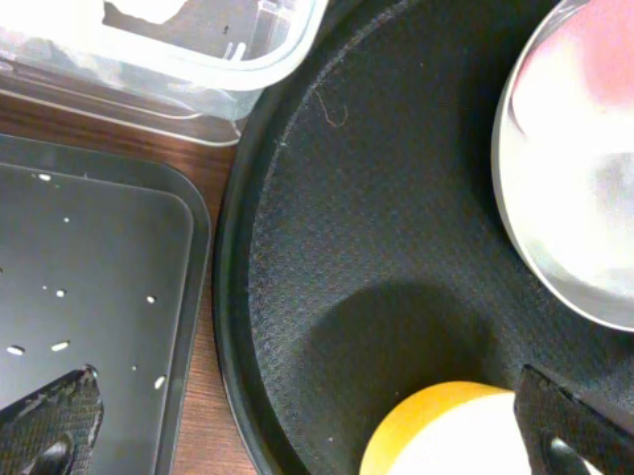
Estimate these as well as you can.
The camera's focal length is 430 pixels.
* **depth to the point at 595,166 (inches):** 9.2
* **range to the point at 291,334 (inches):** 8.2
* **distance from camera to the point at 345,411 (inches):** 8.5
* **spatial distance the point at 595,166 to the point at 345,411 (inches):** 7.4
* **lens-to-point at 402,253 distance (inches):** 8.6
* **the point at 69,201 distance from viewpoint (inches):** 7.3
